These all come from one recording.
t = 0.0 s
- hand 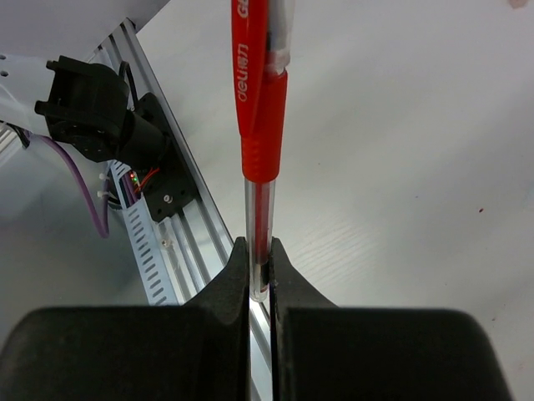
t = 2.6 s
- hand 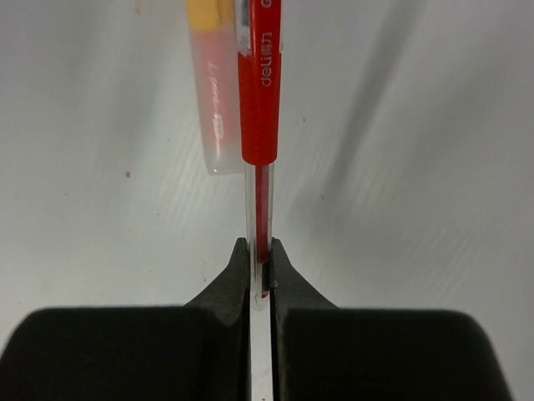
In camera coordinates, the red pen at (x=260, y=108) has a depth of 7.7 centimeters.
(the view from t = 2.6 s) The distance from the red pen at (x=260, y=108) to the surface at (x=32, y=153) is 20.5 centimeters.
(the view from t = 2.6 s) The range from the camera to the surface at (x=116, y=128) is 19.9 centimeters.
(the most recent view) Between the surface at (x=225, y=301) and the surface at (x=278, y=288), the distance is 1.6 centimeters.
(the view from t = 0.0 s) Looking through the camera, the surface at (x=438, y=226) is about 27.0 centimeters away.
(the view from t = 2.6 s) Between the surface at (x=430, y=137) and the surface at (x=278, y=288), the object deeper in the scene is the surface at (x=430, y=137).
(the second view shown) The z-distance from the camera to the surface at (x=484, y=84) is 16.0 centimeters.
